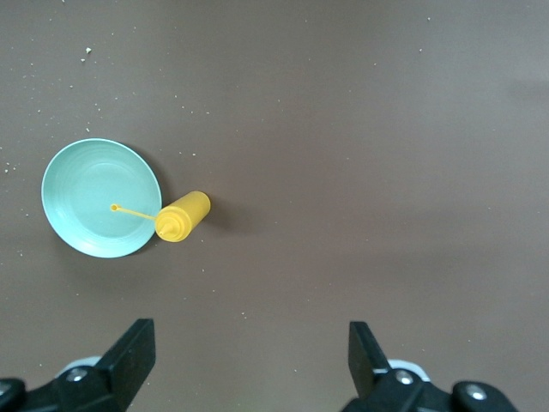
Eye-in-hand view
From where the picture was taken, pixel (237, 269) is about 58.6 centimetres away.
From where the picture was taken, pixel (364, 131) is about 53.7 centimetres away.
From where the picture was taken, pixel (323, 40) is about 51.3 centimetres away.
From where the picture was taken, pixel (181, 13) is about 50.7 centimetres away.
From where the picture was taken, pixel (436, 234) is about 56.8 centimetres away.
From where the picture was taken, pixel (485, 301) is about 59.1 centimetres away.
